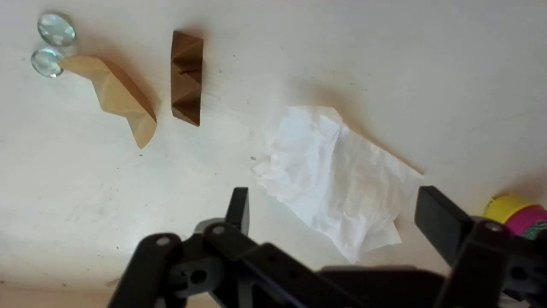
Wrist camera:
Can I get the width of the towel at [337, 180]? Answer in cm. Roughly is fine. Approx. 10 centimeters.
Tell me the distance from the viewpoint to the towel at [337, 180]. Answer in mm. Approx. 280 millimeters.
